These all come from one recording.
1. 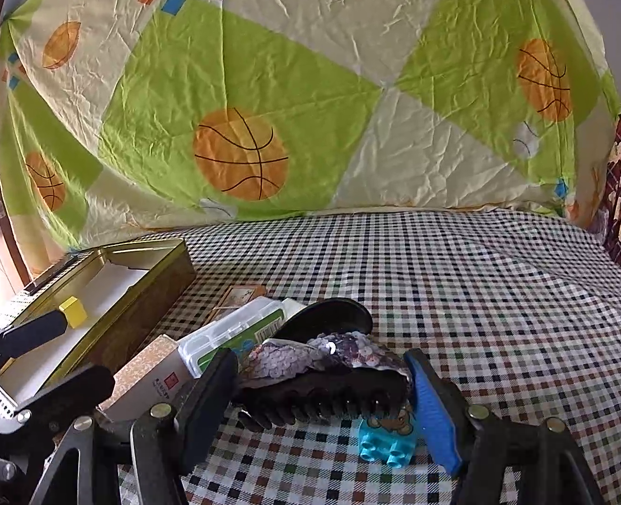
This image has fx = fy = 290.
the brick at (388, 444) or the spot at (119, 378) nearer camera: the brick at (388, 444)
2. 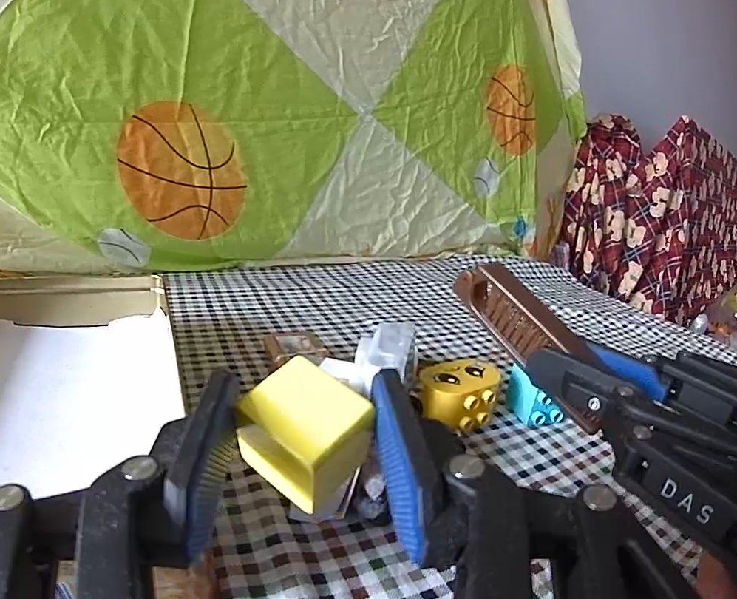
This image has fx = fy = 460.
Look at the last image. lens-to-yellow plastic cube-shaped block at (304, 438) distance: 10 centimeters
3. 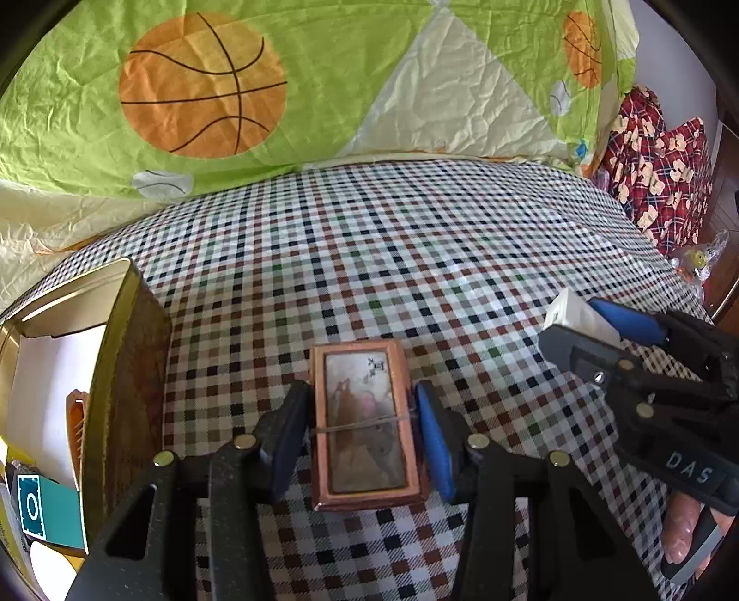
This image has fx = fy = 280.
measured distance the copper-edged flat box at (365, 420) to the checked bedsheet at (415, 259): 12 centimeters
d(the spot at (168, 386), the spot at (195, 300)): 6 centimeters
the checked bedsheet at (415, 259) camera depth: 19 centimeters
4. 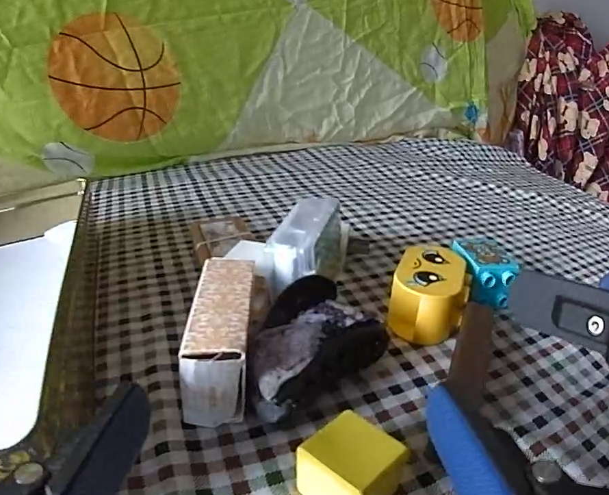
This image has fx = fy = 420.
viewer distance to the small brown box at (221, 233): 30 centimeters
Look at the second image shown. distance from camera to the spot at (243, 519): 19 centimeters
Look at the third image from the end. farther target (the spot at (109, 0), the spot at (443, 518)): the spot at (109, 0)
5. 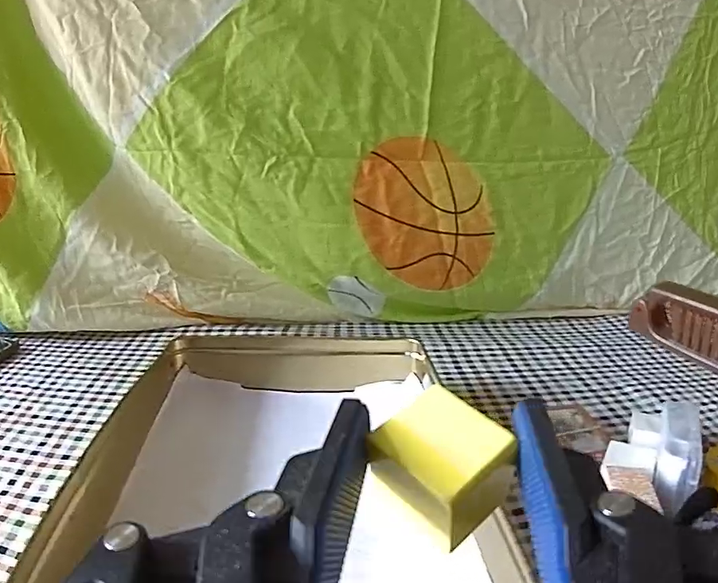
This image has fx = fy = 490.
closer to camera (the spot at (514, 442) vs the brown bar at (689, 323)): the spot at (514, 442)
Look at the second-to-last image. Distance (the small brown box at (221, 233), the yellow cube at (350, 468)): 21 centimeters
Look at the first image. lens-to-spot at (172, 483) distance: 4 centimeters
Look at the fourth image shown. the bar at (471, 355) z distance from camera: 17 centimeters
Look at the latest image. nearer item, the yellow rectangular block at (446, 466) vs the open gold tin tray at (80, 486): the yellow rectangular block
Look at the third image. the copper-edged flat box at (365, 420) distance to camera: 10 centimeters
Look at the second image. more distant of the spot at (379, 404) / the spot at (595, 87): the spot at (595, 87)
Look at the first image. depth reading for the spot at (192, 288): 33 centimeters
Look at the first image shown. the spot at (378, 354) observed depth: 10 centimeters
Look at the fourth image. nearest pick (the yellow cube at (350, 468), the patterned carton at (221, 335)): the yellow cube
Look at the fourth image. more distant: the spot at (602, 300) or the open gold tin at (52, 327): the open gold tin at (52, 327)
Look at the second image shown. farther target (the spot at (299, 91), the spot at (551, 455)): the spot at (299, 91)
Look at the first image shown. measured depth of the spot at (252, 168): 44 centimeters
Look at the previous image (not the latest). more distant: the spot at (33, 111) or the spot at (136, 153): the spot at (136, 153)
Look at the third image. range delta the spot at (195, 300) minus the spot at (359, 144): -10 centimeters
